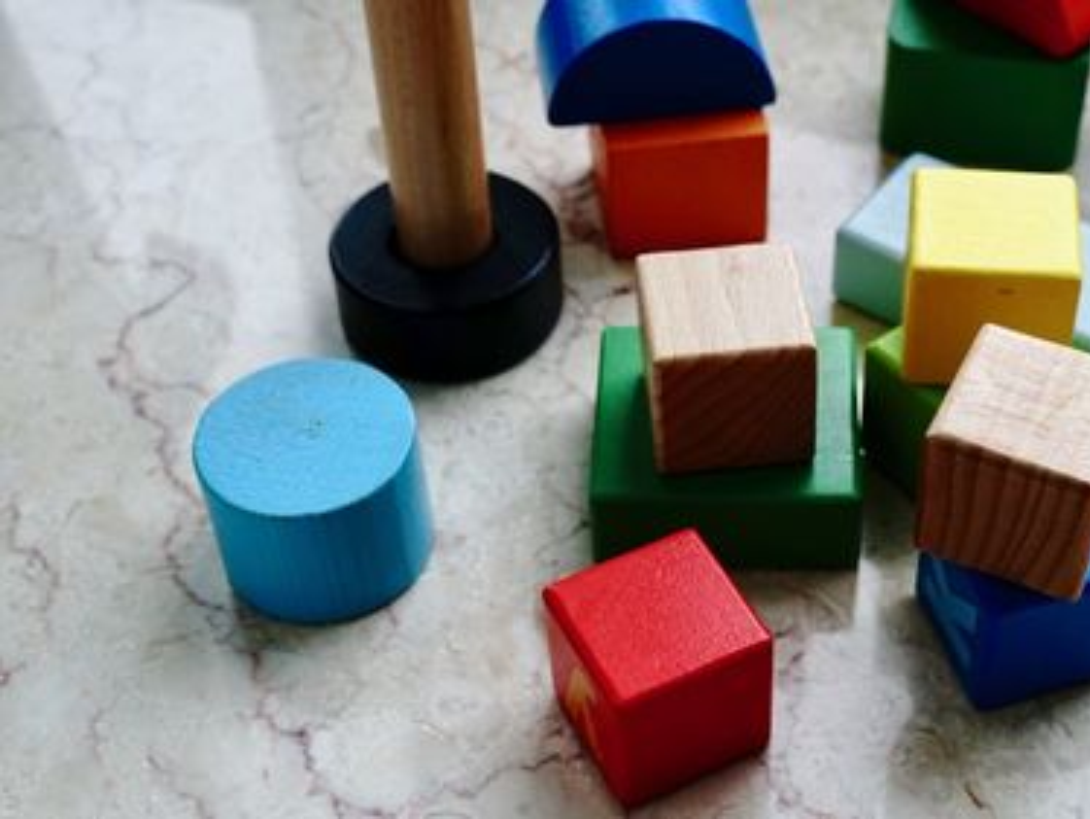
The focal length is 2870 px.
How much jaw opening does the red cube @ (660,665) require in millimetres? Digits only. 35
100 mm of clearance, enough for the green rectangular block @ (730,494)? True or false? true
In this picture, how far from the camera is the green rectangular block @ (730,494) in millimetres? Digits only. 490
